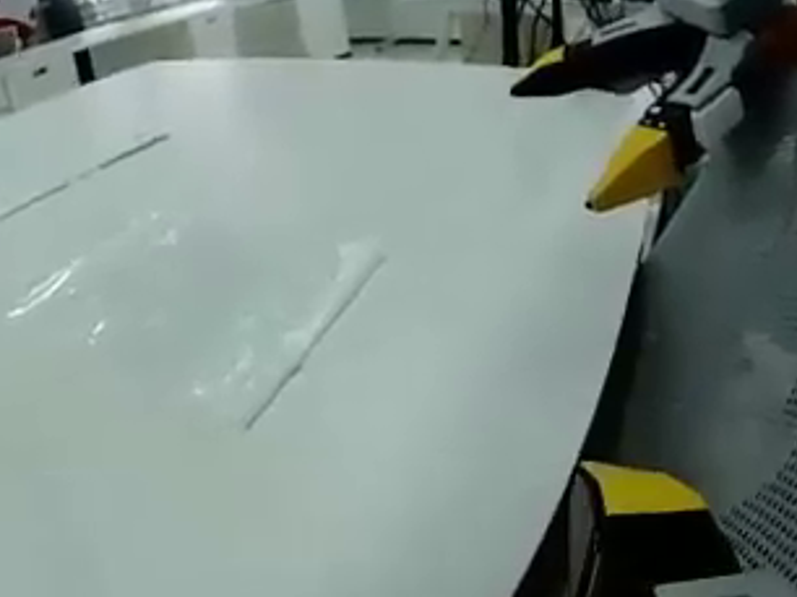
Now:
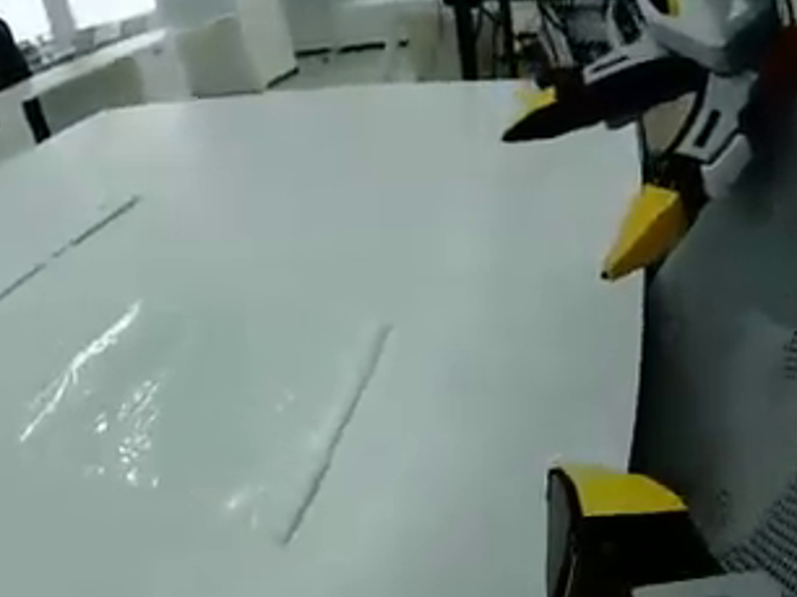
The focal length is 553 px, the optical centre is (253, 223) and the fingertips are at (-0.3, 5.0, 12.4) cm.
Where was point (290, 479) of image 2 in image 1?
[263, 373]
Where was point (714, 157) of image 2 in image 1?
[704, 104]
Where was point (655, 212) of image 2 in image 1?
[643, 147]
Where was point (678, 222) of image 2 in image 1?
[667, 163]
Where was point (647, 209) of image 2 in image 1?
[636, 145]
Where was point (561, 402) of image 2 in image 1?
[541, 340]
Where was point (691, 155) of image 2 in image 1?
[682, 102]
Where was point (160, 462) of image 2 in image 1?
[142, 348]
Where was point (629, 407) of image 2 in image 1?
[606, 353]
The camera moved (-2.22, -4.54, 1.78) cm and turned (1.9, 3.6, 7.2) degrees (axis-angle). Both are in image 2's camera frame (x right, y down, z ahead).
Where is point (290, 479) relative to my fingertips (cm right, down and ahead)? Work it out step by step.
In image 1: (263, 373)
Lens distortion: too large to triangulate
Depth by eye ≈ 27.2 cm
Right of the camera ≈ 2.0 cm
Down from the camera ≈ 13.6 cm
From the fingertips = (right, down, depth) − fingertips = (2.0, 13.6, 27.2) − (-0.3, 5.0, 12.4) = (2.3, 8.6, 14.8) cm
Would the fingertips close on that exact spot? no
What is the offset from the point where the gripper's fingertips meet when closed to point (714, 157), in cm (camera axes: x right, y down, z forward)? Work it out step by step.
In image 1: (704, 104)
Lens distortion: too large to triangulate
Depth by eye ≈ 19.2 cm
Right of the camera ≈ 21.9 cm
Down from the camera ≈ -3.1 cm
From the fingertips = (right, down, depth) − fingertips = (21.9, -3.1, 19.2) − (-0.3, 5.0, 12.4) = (22.2, -8.1, 6.8) cm
Would the fingertips close on that exact spot? no
